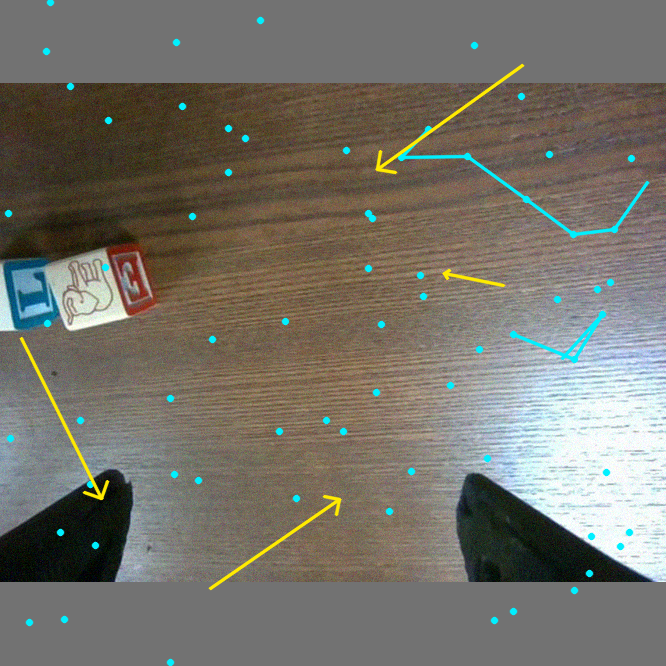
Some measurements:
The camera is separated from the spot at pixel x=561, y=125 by 18.0cm.
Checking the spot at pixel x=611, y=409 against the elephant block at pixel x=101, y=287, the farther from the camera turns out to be the spot at pixel x=611, y=409.
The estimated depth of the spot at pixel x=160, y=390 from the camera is 22.1cm.
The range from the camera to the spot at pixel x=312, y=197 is 19.3cm.
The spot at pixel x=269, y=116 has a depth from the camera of 18.6cm.
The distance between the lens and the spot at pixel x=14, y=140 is 19.4cm.
